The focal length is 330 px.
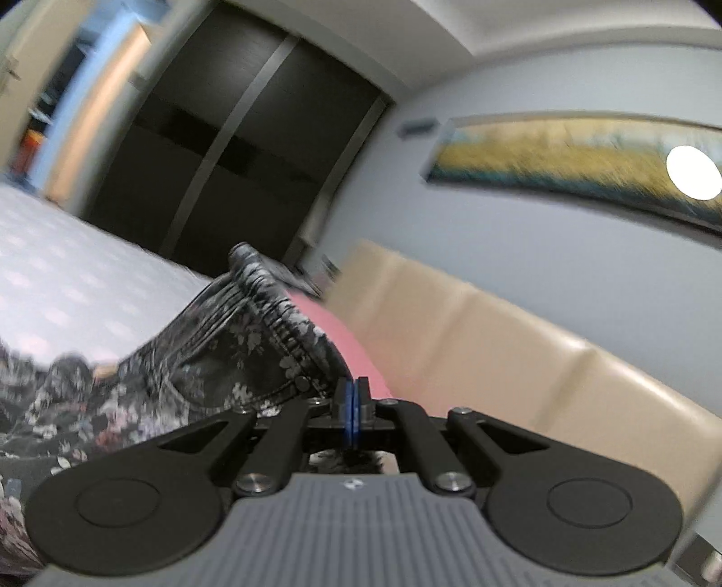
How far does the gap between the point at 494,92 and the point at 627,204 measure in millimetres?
1054

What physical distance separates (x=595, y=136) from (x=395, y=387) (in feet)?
3.89

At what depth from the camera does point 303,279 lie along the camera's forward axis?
6.316 ft

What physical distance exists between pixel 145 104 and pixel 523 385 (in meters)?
2.62

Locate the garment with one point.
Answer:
[211,351]

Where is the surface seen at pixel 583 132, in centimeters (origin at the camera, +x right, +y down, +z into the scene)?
(85.1, -62.8, 92.2)

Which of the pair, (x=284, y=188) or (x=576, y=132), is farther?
(x=284, y=188)

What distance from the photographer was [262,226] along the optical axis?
2.29 m

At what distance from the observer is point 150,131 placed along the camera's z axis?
1.78m

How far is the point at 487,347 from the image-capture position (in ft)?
3.04

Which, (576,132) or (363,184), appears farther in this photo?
(363,184)

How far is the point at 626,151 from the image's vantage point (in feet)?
2.50

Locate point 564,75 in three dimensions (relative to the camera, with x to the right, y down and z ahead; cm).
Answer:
(96.1, -103.3, 105.7)

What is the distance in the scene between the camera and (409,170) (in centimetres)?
179.1

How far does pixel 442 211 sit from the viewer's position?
1.45m

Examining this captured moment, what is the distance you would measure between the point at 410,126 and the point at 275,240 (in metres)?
1.24

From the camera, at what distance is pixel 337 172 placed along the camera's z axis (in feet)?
7.87

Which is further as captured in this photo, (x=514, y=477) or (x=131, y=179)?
(x=131, y=179)
